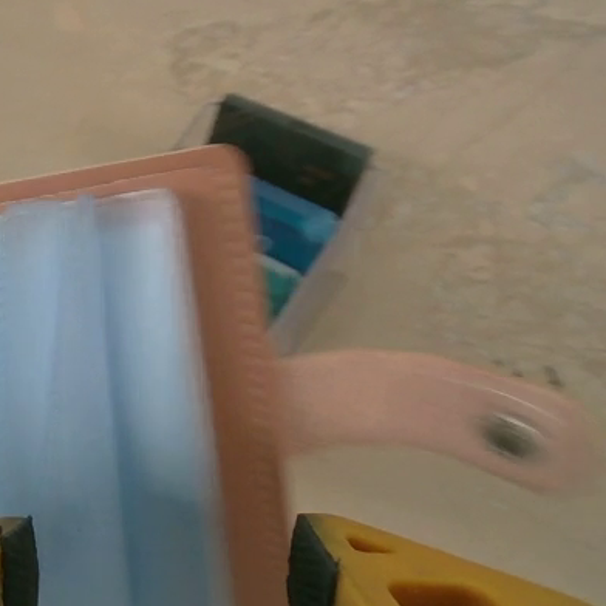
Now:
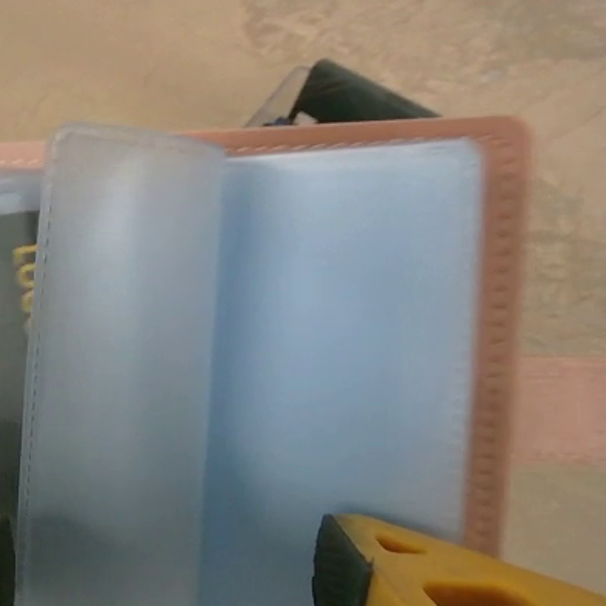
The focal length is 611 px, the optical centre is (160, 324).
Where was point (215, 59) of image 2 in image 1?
[143, 101]
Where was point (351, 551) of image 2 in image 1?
on the gripper
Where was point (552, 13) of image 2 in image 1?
[460, 26]
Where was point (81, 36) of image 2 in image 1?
[16, 92]
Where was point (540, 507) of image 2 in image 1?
[481, 509]
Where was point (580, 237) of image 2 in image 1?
[501, 238]
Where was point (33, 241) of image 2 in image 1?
moved
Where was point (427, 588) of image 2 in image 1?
on the gripper
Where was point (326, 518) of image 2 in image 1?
on the gripper
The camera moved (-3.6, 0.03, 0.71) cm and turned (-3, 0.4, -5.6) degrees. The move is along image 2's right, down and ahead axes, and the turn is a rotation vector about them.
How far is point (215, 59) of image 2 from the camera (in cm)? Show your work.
Same point in image 1: (143, 101)
Lens distortion: small
Without the rotation = (143, 101) rotated by (3, -0.4, 5.6) degrees = (162, 63)
Disparity in x = 162 - 215 = -53 px
Pixels from centre = 162 - 160 = 2 px
Depth = (focal length * move right - pixels from centre * move ahead) / disparity = (611 * (-3.6) - 2 * 0.71) / (-53) = (-2199.6 - 1.42) / (-53) = -2201.02 / (-53) = 41.5 cm
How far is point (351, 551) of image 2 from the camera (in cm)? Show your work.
Same point in image 1: it moves with the camera, so can't triangulate
Depth ~ 7.9 cm
